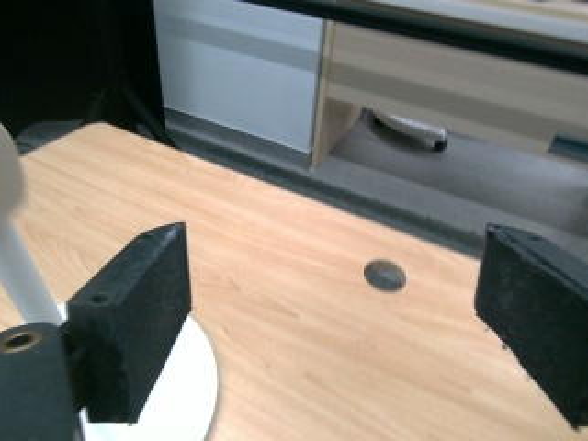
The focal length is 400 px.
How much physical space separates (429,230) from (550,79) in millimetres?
595

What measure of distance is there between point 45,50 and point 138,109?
396 millimetres

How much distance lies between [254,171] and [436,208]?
0.739m

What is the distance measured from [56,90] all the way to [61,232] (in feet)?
4.514

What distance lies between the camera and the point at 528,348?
8.0 cm

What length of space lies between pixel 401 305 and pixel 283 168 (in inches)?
51.27

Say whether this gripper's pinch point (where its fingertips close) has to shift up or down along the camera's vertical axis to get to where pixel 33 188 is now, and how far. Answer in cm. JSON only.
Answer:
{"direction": "up", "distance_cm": 5.0}

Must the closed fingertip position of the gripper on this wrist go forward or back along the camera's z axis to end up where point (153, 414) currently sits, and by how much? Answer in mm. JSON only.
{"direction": "forward", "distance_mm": 207}

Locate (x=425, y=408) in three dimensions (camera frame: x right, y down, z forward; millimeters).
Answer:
(116, 165, 348)

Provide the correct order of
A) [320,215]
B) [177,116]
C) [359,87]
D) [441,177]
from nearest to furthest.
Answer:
[320,215]
[359,87]
[441,177]
[177,116]

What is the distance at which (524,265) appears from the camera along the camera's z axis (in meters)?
0.079

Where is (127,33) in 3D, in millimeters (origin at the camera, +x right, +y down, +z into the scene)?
(-580, -652, 1395)

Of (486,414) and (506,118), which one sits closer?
(486,414)

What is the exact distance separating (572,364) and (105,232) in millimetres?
503

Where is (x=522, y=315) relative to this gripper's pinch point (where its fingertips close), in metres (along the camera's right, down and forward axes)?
(0.036, 0.013, -0.032)

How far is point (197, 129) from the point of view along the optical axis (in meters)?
1.848

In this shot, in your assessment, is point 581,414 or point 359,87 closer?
point 581,414

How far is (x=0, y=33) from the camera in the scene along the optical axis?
4.340 feet

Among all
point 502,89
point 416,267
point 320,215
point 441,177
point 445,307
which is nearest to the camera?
point 445,307

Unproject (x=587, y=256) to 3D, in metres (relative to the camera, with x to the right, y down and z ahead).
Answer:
(1.045, 0.128, 1.400)

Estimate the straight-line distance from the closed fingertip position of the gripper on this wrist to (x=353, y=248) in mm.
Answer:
389

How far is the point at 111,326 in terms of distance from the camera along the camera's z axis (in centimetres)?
6.3

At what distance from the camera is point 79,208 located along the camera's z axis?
51.7cm

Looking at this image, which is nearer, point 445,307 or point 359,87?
point 445,307

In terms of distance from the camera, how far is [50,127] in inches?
65.26

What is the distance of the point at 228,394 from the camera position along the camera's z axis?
0.346 m

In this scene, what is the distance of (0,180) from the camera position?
0.193 metres
